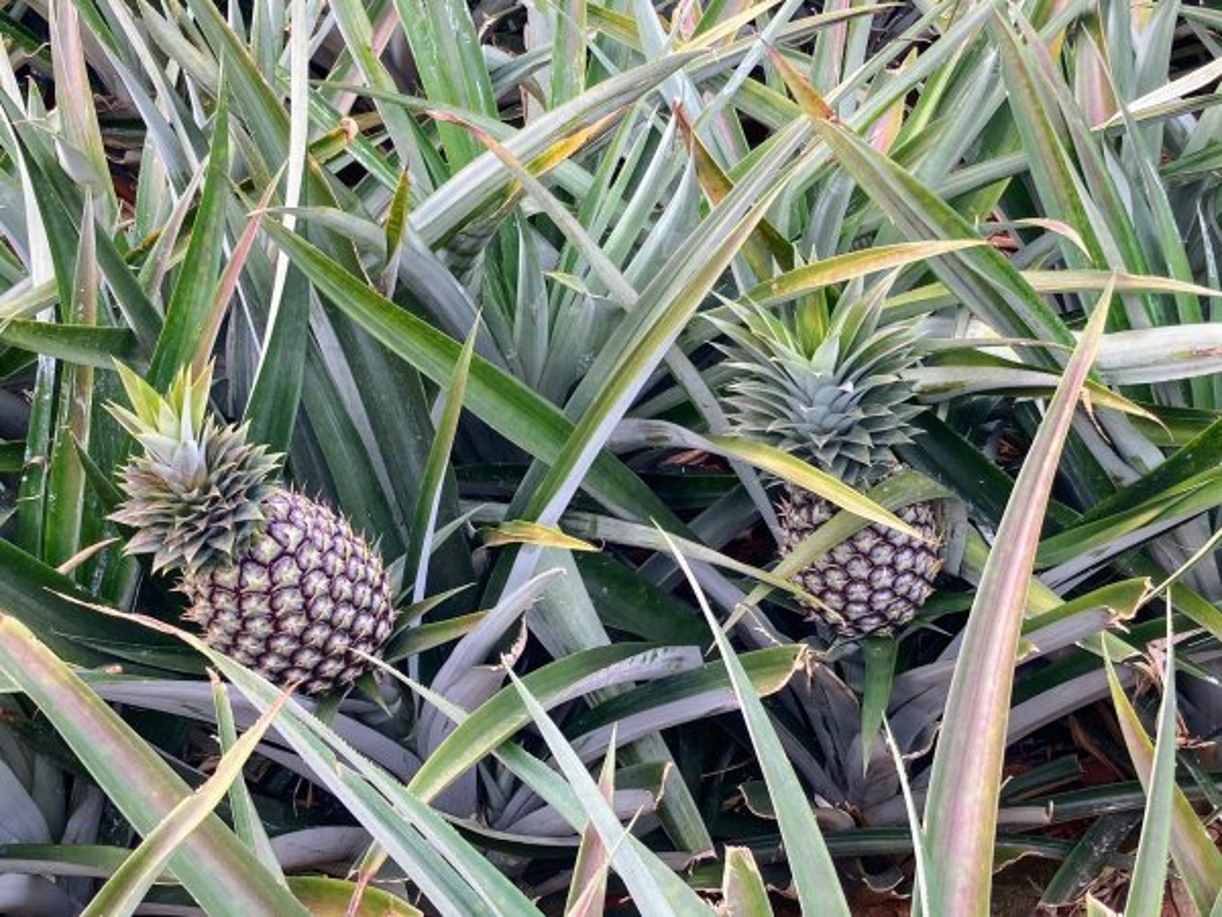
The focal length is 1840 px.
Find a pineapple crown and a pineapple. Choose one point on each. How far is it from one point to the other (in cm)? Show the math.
Pineapple crown: at (188, 475), depth ≈ 124.8 cm
Pineapple: at (844, 443), depth ≈ 139.0 cm
Offset across the image ≈ 46.4 cm
Depth offset = 139.0 − 124.8 = 14.2 cm
Distance = √(offset across the image² + depth offset²) = √(46.4² + 14.2²) = 48.5 cm
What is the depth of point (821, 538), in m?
1.38
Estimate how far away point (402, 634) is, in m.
1.39
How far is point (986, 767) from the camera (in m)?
1.14
